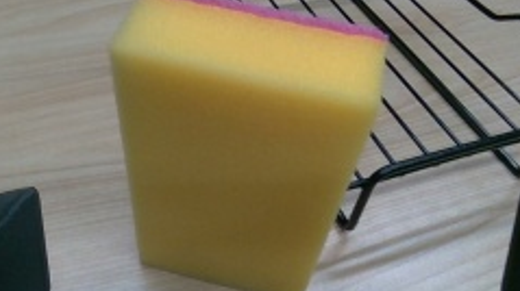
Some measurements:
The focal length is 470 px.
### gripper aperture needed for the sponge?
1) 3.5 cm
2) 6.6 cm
2

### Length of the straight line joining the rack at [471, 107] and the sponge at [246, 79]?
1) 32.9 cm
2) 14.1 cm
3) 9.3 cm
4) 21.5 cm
4

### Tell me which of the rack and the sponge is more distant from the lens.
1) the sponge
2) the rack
2

